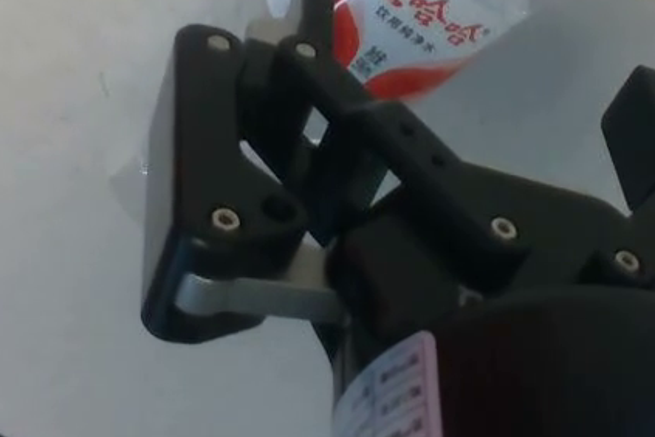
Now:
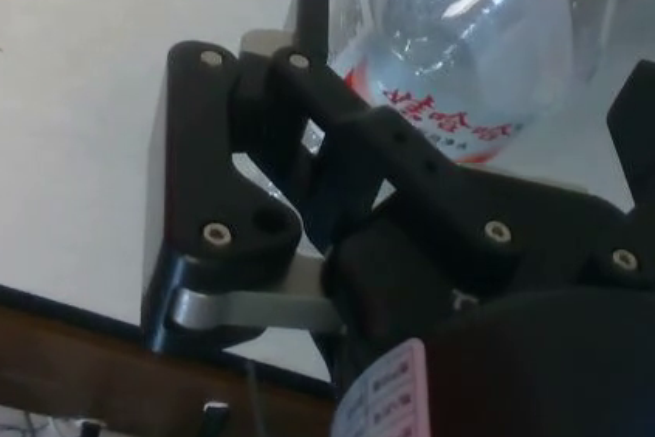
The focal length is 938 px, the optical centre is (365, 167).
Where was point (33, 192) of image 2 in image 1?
out of view
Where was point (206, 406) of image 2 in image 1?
out of view
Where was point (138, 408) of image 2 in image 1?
out of view
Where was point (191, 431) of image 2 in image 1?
out of view
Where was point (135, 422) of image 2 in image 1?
out of view
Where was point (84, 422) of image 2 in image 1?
out of view
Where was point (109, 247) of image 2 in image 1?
out of view
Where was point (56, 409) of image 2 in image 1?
out of view
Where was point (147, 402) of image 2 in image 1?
out of view
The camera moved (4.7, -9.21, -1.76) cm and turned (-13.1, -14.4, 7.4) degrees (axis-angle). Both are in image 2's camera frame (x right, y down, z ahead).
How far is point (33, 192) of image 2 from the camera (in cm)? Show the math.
Match in image 1: out of view, so can't triangulate
Depth ~ 47.2 cm
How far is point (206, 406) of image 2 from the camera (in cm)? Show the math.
Match in image 1: out of view, so can't triangulate
Depth ~ 101.3 cm
